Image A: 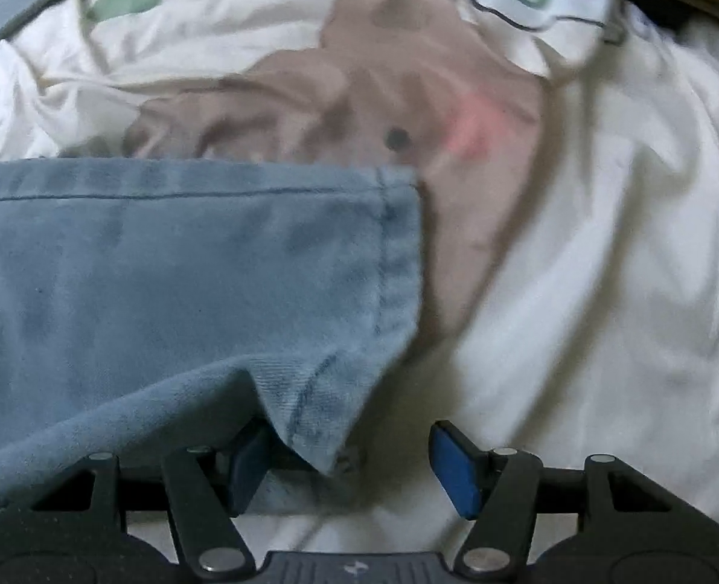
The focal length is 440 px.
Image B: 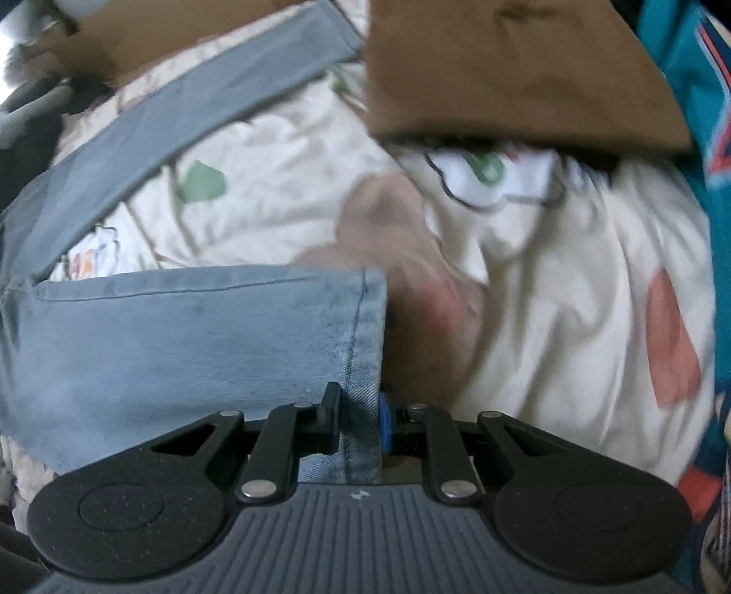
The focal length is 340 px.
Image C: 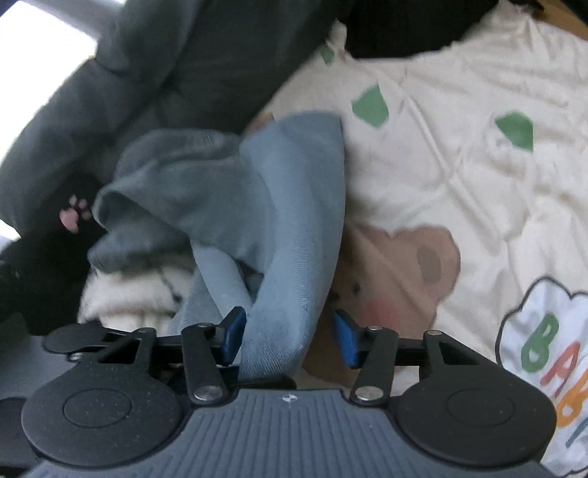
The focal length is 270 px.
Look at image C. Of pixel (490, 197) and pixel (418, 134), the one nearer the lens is pixel (490, 197).
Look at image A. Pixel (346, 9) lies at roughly 19.9 centimeters from the camera.
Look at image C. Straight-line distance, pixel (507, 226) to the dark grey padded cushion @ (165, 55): 56.5 centimeters.
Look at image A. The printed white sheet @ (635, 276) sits 15.9 centimeters from the camera.
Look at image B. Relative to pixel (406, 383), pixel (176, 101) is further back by 16.7 centimeters.
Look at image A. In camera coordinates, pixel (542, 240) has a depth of 16.6 centimeters.
